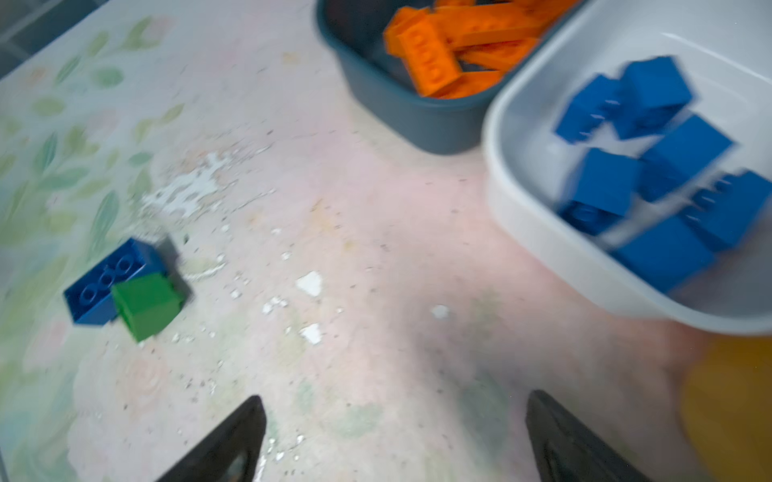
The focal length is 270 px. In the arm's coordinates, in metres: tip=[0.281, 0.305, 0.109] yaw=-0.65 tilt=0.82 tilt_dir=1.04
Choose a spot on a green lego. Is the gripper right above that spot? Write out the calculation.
Green lego: pixel (148, 303)
Going straight down, the gripper lands at: (407, 382)
Gap right in the image ~ -0.184 m
Gap up in the image ~ 0.051 m
Image right, in the arm's axes = (cos(yaw), sin(yaw)) = (cos(-0.65), sin(-0.65)) = (0.796, -0.605)
Image up, in the arm's axes = (-sin(yaw), cos(yaw)) = (0.605, 0.796)
Move = gap right * image right + gap up * image up = -0.184 * (0.796, -0.605) + 0.051 * (0.605, 0.796) = (-0.116, 0.152) m
Goal = tip + move = (0.281, 0.305) + (-0.116, 0.152) = (0.165, 0.457) m
Length of the move = sqrt((-0.116)**2 + 0.152**2) = 0.191 m
Lined up (within 0.02 m)? 0.191 >= 0.02, so no
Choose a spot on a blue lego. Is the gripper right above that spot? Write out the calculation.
Blue lego: pixel (135, 260)
Going straight down, the gripper lands at: (407, 382)
Gap right in the image ~ -0.212 m
Gap up in the image ~ 0.085 m
Image right, in the arm's axes = (cos(yaw), sin(yaw)) = (cos(-0.65), sin(-0.65)) = (0.796, -0.605)
Image up, in the arm's axes = (-sin(yaw), cos(yaw)) = (0.605, 0.796)
Move = gap right * image right + gap up * image up = -0.212 * (0.796, -0.605) + 0.085 * (0.605, 0.796) = (-0.117, 0.196) m
Goal = tip + move = (0.281, 0.305) + (-0.117, 0.196) = (0.164, 0.501) m
Length of the move = sqrt((-0.117)**2 + 0.196**2) = 0.228 m
Lined up (within 0.02 m)? 0.228 >= 0.02, so no
